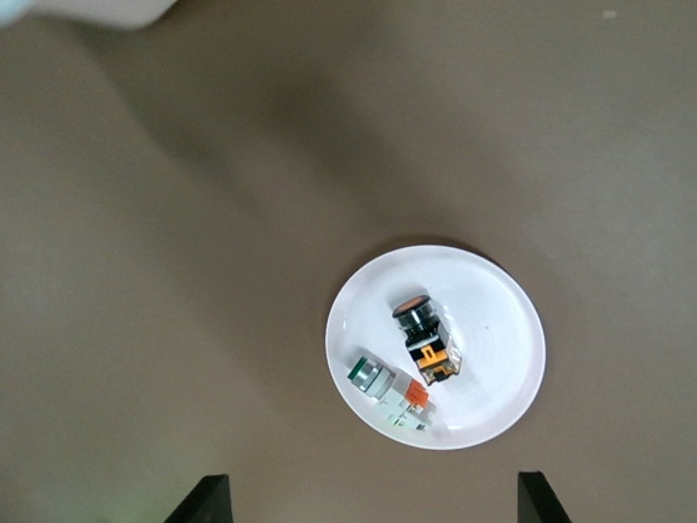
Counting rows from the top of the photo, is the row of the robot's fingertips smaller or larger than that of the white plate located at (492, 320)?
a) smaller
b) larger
b
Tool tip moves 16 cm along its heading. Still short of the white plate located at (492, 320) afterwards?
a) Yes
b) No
a
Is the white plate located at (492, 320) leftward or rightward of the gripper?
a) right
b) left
a
